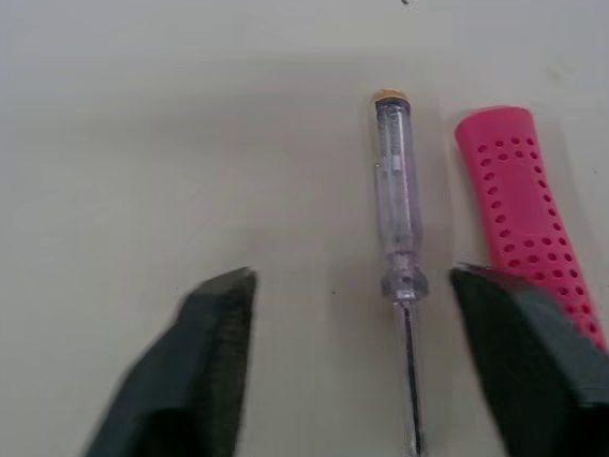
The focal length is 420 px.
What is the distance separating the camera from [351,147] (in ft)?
0.42

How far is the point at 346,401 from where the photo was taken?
0.10 metres

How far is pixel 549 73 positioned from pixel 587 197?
0.04 meters

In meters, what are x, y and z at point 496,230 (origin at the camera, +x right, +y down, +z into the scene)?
(0.053, 0.000, 0.114)

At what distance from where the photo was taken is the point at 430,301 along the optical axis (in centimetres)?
11.2

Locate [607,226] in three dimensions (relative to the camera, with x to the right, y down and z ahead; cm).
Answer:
(8.8, 0.0, 11.9)

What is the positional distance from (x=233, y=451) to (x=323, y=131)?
3.58 inches

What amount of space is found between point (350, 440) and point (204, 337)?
0.160 ft

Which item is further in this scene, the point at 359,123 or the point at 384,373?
the point at 359,123

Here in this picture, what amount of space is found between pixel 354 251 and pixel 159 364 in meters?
0.07

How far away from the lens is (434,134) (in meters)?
0.13

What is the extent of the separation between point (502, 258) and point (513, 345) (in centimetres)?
4.6

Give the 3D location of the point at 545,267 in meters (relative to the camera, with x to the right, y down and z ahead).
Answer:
(0.062, 0.010, 0.106)

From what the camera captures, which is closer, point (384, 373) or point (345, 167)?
point (384, 373)

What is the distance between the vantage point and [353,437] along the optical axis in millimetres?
95

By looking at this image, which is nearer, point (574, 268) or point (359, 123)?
point (574, 268)

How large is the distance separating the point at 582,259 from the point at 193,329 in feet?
0.35

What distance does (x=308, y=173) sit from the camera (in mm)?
126

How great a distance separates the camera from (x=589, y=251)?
116 mm

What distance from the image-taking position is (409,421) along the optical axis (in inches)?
3.74

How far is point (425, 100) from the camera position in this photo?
13.2cm
